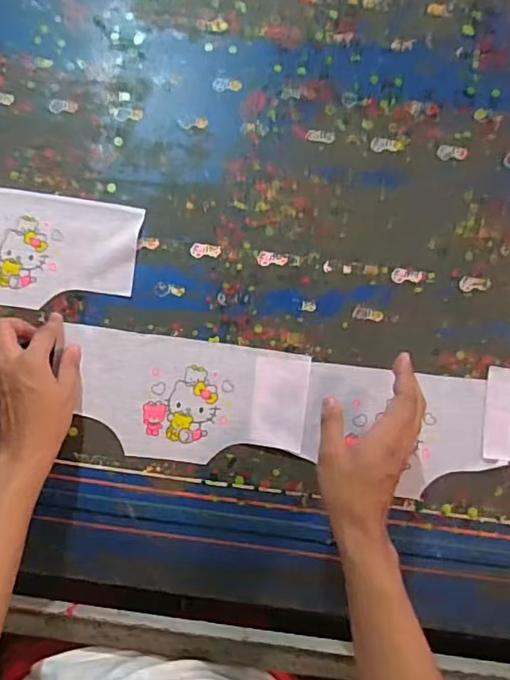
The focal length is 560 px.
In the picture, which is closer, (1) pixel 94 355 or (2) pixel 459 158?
(1) pixel 94 355

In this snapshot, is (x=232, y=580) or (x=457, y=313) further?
(x=457, y=313)

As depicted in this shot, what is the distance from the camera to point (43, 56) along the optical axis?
68.9cm

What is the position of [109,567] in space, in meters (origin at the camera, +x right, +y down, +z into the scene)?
(-0.159, 0.249, 0.566)

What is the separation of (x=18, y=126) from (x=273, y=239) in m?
0.330

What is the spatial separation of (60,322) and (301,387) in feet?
0.899

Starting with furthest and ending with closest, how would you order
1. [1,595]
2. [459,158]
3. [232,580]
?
1. [459,158]
2. [232,580]
3. [1,595]

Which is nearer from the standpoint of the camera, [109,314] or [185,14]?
[109,314]

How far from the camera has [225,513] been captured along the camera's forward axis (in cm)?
59.2

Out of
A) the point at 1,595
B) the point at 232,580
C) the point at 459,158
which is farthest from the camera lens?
the point at 459,158

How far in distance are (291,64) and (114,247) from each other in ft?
1.021

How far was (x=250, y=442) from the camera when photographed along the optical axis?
1.989 feet

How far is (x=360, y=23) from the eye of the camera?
743mm

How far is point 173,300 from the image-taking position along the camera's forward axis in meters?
0.635

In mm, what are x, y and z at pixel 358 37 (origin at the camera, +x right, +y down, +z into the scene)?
(117, -357, 740)

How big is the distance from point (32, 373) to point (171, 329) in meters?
0.164

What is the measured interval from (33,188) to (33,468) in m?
0.340

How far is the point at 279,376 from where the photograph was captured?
2.050 feet

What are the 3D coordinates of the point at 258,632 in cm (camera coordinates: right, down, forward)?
(0.2, 31.5, 57.0)

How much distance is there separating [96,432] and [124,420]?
1.29 inches

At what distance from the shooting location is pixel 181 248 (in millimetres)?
650

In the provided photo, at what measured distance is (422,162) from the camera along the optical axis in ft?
2.332

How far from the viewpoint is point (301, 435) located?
2.009 ft
